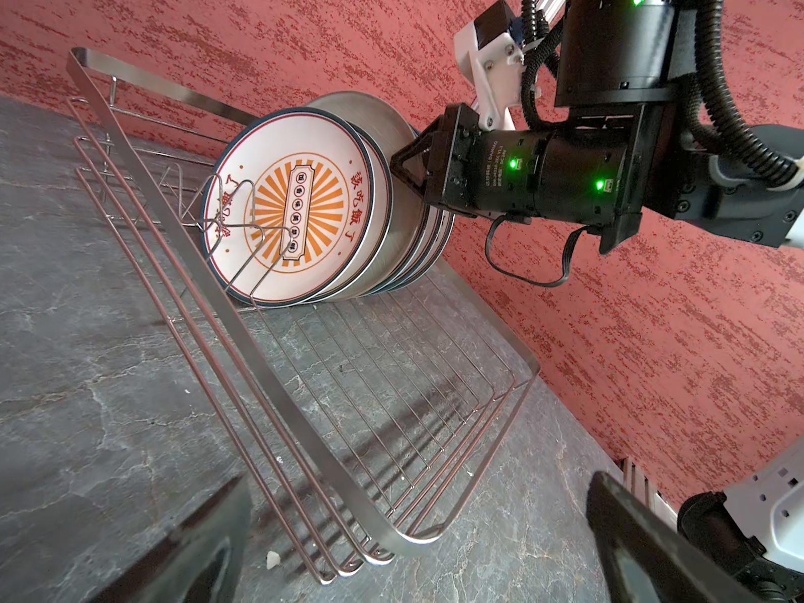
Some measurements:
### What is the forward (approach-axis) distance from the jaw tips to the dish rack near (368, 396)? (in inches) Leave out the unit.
8.4

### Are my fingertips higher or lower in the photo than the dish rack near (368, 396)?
Lower

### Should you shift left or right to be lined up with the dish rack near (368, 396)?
left

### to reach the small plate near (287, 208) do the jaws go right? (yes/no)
No

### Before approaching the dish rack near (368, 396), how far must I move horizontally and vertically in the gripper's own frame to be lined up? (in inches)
left: 2.0, down: 6.1

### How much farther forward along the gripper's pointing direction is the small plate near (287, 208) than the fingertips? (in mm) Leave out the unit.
266

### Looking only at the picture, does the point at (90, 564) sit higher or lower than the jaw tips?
Lower

